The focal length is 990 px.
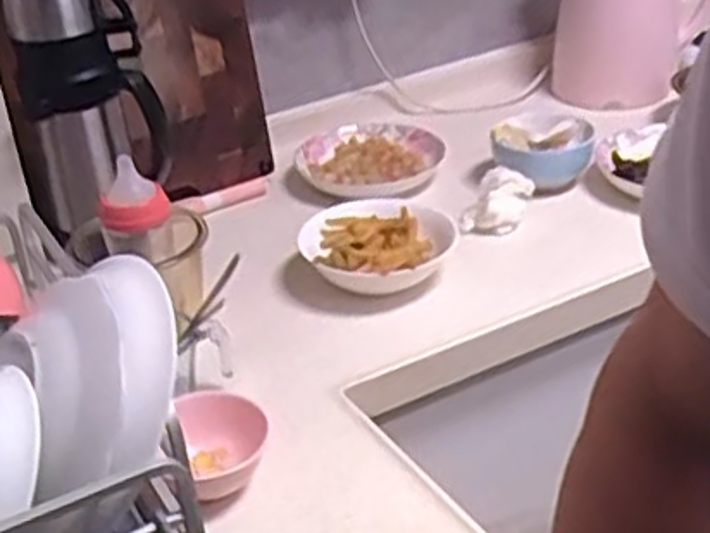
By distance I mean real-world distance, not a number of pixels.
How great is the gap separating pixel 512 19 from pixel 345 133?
33.3 cm

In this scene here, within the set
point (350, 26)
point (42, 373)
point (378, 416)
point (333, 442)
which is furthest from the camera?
point (350, 26)

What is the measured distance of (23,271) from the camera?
0.916 metres

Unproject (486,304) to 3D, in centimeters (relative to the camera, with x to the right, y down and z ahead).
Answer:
(12.0, 3.5, 92.5)

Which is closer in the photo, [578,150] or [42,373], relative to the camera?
[42,373]

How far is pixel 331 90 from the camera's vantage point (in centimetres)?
131.2

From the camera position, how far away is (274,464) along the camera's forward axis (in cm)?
75.9

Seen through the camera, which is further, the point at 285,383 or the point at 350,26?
the point at 350,26

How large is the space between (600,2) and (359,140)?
1.153 ft

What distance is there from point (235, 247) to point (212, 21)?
0.264 m

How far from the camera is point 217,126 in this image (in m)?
1.142

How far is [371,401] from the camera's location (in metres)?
0.861

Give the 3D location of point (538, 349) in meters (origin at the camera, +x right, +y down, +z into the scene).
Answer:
(0.173, 0.079, 0.961)

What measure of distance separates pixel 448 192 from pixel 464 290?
231 millimetres

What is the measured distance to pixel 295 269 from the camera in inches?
39.82

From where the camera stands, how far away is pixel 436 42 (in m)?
1.370

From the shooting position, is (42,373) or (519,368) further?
(519,368)

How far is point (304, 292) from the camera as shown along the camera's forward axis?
969mm

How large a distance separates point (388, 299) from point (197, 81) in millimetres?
354

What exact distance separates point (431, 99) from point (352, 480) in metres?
0.745

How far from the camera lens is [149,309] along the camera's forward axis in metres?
0.615

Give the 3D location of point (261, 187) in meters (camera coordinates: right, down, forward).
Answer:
(-0.113, -0.095, 1.189)

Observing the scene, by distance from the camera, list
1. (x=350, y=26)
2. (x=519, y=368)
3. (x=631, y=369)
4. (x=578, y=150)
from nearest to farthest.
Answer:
(x=631, y=369), (x=519, y=368), (x=578, y=150), (x=350, y=26)
